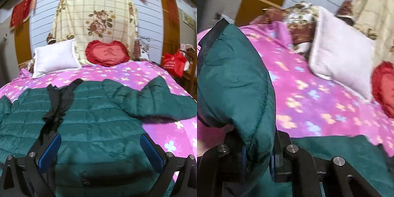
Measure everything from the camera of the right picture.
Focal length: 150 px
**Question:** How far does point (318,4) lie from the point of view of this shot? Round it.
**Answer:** From the lens, point (318,4) is about 93 centimetres away.

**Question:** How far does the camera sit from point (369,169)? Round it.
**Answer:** Along the camera's viewing axis, point (369,169) is 29 centimetres out.

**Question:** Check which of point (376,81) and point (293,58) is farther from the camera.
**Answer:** Of point (376,81) and point (293,58), the one with the larger depth is point (376,81).

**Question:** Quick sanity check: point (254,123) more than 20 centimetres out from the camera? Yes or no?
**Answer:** No

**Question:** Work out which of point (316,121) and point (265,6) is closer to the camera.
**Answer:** Of point (316,121) and point (265,6), the shallower in depth is point (316,121).

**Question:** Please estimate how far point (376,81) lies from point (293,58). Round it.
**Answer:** Point (376,81) and point (293,58) sit about 64 centimetres from each other.

